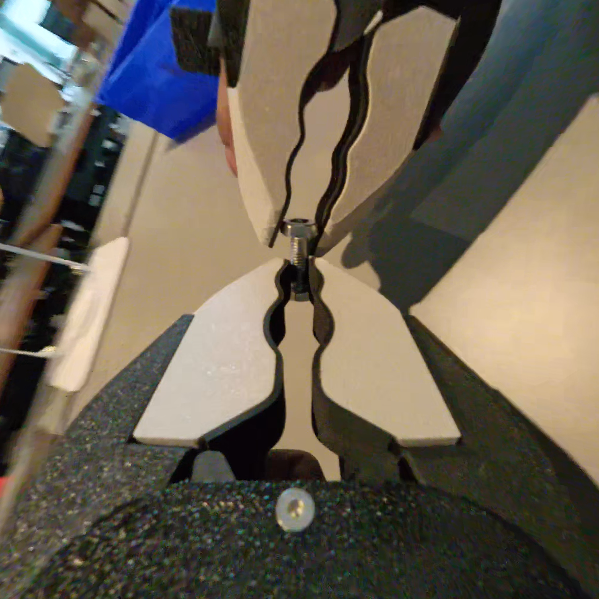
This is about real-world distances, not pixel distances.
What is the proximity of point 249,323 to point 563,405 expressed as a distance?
0.383 ft

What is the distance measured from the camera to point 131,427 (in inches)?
2.60

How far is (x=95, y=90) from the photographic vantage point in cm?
161.2

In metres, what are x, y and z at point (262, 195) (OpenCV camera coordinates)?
(-0.013, -0.038, 0.116)

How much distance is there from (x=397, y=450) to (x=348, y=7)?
14.2cm

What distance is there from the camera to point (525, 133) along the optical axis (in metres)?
0.152

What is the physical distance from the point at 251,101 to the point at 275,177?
24 mm

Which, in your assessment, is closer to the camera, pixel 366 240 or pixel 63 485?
pixel 63 485

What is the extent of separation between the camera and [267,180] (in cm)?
11.2

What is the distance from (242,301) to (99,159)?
2.016 m

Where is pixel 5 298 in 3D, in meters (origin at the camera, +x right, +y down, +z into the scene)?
(-1.530, -0.010, 1.685)

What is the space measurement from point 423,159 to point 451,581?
0.627 feet

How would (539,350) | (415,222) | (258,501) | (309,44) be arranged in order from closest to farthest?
(258,501)
(309,44)
(539,350)
(415,222)

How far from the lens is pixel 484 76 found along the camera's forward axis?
0.174 metres

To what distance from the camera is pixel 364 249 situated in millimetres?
195

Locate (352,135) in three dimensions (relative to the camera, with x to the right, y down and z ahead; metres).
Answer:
(0.020, -0.061, 0.118)

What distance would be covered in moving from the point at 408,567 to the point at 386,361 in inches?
1.70

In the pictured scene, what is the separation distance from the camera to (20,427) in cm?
162.3

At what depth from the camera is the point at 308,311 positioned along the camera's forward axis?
8.26 inches

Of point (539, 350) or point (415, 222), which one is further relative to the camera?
point (415, 222)

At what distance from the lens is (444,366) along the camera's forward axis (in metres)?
0.081

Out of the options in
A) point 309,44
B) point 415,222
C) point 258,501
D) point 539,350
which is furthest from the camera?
point 415,222
